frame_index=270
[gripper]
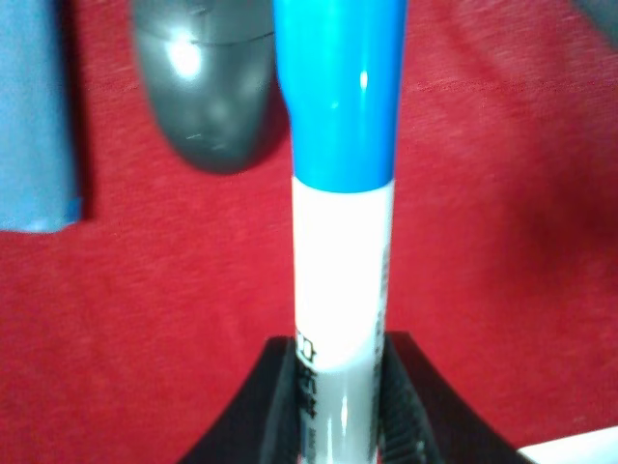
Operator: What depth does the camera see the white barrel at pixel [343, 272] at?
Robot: I'd estimate 91 millimetres.
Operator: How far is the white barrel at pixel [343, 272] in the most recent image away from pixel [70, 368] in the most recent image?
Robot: I get 265 millimetres.
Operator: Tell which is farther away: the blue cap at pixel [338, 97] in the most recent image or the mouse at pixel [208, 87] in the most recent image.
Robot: The mouse, it's more distant.
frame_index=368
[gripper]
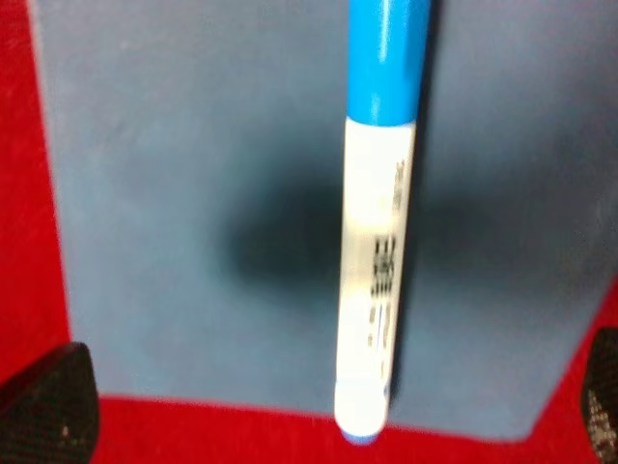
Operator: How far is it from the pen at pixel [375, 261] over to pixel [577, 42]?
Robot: The distance is about 65 millimetres.
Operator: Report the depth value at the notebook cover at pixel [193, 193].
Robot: I'd say 152 millimetres.
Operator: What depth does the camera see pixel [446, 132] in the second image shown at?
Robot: Pixel [446, 132] in the second image shown sits about 139 millimetres away.
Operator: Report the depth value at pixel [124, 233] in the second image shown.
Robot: The depth is 160 millimetres.
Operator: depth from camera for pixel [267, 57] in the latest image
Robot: Its depth is about 131 millimetres.
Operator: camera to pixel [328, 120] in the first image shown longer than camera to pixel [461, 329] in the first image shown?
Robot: nope
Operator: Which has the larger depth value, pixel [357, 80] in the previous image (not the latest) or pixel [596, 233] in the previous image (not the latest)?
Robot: Pixel [596, 233] in the previous image (not the latest), it's more distant.
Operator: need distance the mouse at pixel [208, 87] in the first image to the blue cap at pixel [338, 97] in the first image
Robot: Close to 158 millimetres.
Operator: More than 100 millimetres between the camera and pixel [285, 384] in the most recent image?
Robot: yep
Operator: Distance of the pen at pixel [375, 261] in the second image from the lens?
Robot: About 144 millimetres.
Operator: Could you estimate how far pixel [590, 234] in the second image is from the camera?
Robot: 153 millimetres.
